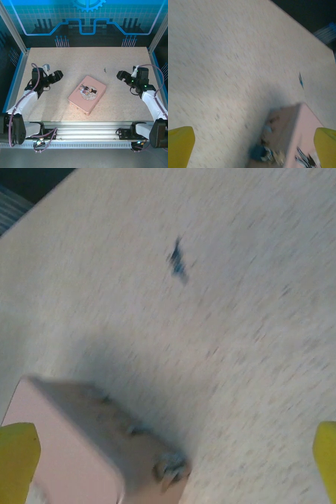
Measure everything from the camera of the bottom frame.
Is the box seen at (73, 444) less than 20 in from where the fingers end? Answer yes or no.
yes
